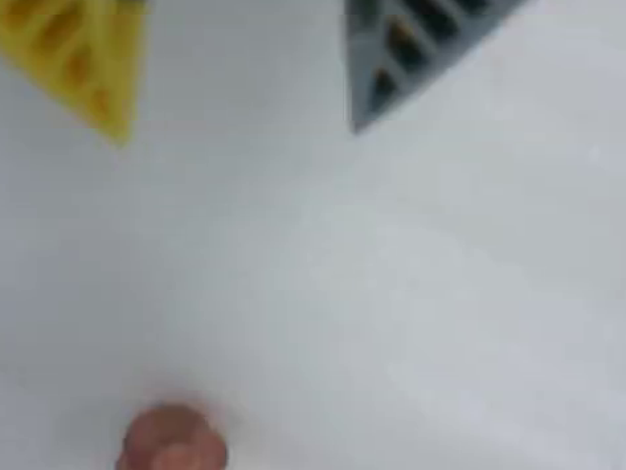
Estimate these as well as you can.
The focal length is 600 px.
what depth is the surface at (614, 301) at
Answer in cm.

About 16.9 cm

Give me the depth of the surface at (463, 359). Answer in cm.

About 16.8 cm

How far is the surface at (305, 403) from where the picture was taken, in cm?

About 16.8 cm

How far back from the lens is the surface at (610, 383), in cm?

About 16.9 cm

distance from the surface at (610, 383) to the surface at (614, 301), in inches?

About 0.9 in

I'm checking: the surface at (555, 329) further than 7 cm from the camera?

Yes

